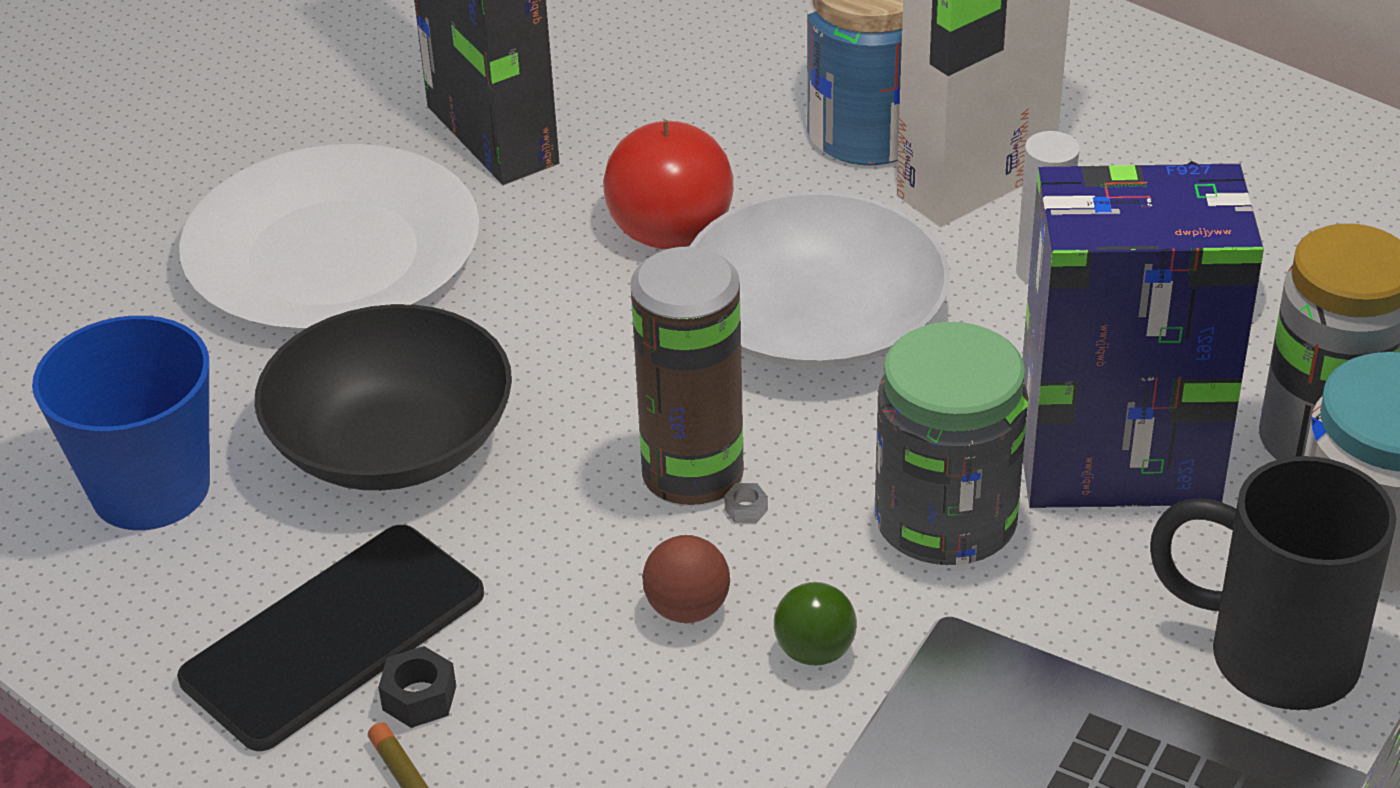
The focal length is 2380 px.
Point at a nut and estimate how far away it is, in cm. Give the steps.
Position in the image: (412, 673)
Edge pixels: (380, 698), (454, 675)
Size in the image = √((454 − 380)² + (698 − 675)²) = 77 px
Physical size ≈ 3.6 cm
Distance = focal length × physical size / size in the image = 2380 × 3.6 / 77 = 111.3 cm
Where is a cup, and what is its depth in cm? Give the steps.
Position in the image: (125, 390)
Edge pixels: (93, 323), (194, 510)
Size in the image = √((194 − 93)² + (510 − 323)²) = 213 px
Physical size ≈ 10.9 cm
Distance = focal length × physical size / size in the image = 2380 × 10.9 / 213 = 121.8 cm
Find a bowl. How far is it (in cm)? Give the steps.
Position in the image: (384, 395)
Edge pixels: (255, 397), (508, 397)
Size in the image = 508 − 255 = 253 px
Physical size ≈ 13.2 cm
Distance = focal length × physical size / size in the image = 2380 × 13.2 / 253 = 124.2 cm
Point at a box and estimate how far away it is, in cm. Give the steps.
Position in the image: (1136, 332)
Edge pixels: (1024, 336), (1249, 334)
Size in the image = √((1249 − 1024)² + (336 − 334)²) = 225 px
Physical size ≈ 11.2 cm
Distance = focal length × physical size / size in the image = 2380 × 11.2 / 225 = 118.5 cm
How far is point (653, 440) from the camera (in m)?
1.196
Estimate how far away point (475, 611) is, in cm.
117.1
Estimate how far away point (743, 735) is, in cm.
110.8
